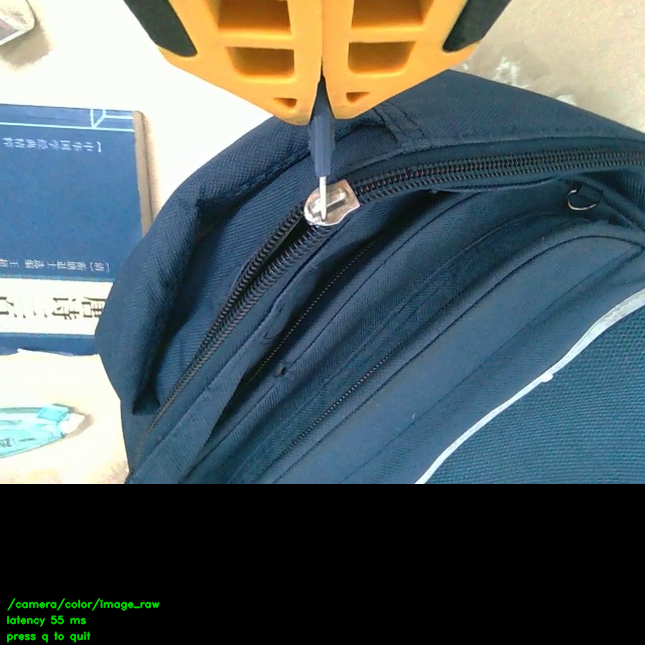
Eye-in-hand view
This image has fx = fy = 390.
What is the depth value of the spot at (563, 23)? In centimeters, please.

17.4 centimeters

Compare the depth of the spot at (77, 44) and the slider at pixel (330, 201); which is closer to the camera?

The slider at pixel (330, 201)

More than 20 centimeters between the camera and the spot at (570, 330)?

Nope

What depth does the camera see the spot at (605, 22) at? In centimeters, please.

17.4 centimeters

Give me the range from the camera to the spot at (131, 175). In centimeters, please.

18.5 centimeters

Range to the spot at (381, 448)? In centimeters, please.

16.8 centimeters

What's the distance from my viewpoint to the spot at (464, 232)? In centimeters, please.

15.9 centimeters

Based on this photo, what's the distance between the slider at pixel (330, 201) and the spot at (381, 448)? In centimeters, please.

11.9 centimeters

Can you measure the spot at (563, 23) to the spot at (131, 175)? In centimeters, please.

21.0 centimeters

